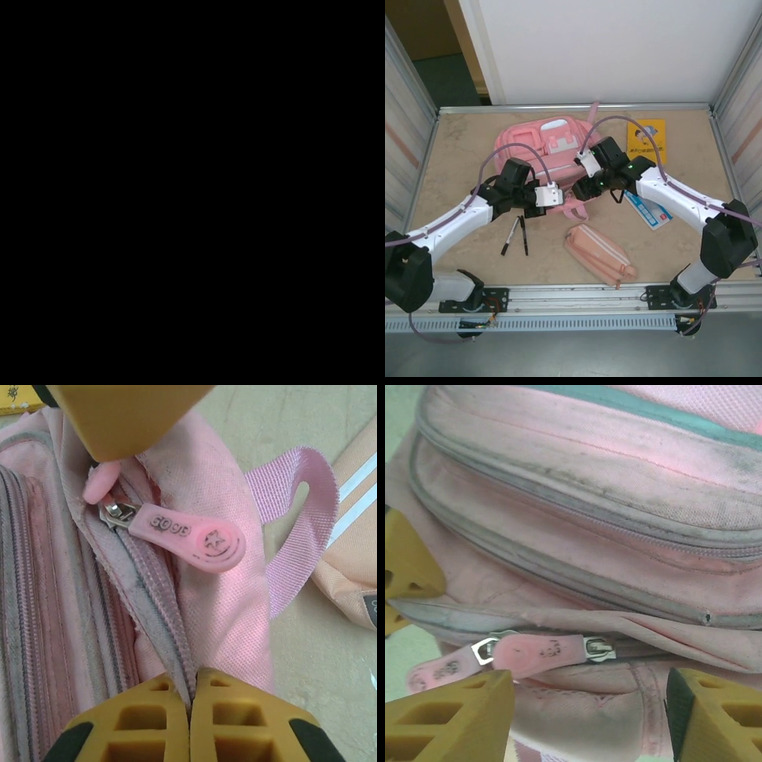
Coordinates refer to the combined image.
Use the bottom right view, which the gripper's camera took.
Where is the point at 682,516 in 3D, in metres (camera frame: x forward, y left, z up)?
(0.112, -0.041, 0.021)

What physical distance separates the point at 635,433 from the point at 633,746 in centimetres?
12.4

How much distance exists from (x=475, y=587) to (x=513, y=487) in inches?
1.93

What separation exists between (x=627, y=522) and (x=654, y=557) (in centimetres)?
1.8

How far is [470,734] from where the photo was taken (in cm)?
6.4

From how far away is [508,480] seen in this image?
0.457 feet

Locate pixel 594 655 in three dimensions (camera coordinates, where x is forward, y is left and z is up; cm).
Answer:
(11.1, -0.8, -3.0)

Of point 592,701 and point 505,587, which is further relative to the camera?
point 505,587

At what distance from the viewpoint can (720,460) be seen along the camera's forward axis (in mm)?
121

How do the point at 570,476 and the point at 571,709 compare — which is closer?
the point at 571,709

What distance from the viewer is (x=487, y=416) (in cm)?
15.6

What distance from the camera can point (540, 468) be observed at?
134 mm

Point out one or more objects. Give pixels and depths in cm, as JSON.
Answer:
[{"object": "bag", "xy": [615, 503], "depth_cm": 12.0}, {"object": "zip pulls", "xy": [536, 652], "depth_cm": 10.8}]

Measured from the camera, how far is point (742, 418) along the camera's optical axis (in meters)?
0.124

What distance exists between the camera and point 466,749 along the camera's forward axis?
62 mm

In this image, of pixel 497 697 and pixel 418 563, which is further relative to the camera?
pixel 418 563

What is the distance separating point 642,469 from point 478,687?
10.2cm

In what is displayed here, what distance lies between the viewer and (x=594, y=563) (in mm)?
128
